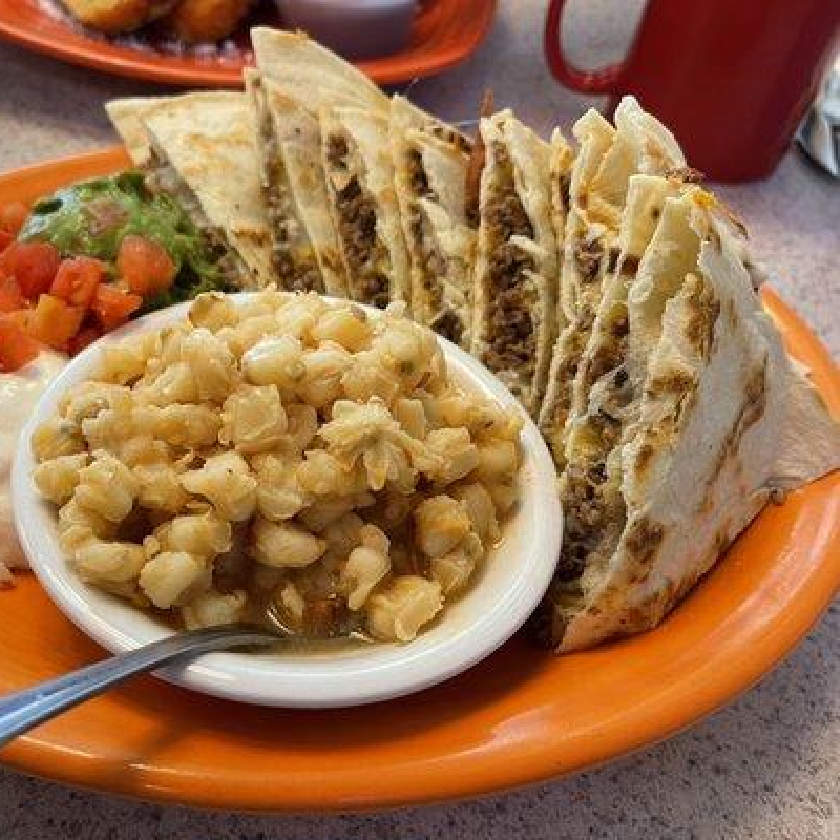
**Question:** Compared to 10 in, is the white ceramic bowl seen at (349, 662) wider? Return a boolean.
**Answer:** false

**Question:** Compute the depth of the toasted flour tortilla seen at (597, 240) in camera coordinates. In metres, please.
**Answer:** approximately 0.398 m

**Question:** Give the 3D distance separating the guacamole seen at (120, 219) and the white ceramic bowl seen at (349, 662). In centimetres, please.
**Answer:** approximately 17.5 cm

